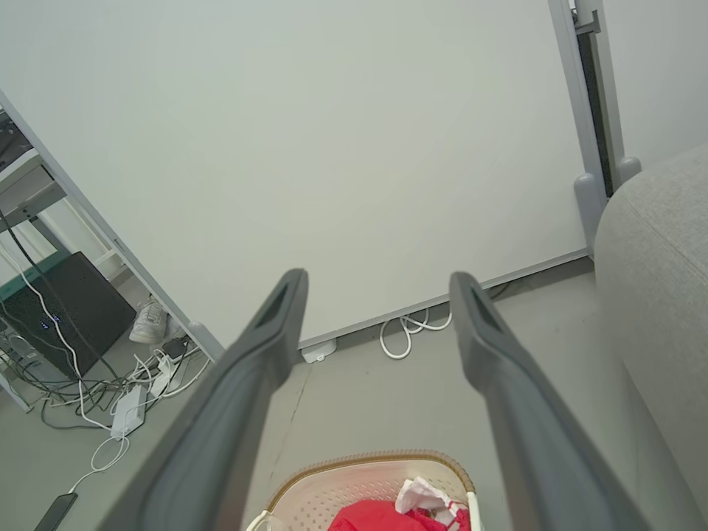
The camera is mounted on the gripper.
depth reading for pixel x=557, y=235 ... 0.719 m
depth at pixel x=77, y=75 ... 0.681 m
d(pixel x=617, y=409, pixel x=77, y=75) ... 1.095 m
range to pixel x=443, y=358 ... 0.783 m
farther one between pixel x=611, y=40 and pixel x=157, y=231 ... pixel x=157, y=231
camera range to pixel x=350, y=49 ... 0.599 m
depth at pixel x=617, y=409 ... 0.520 m
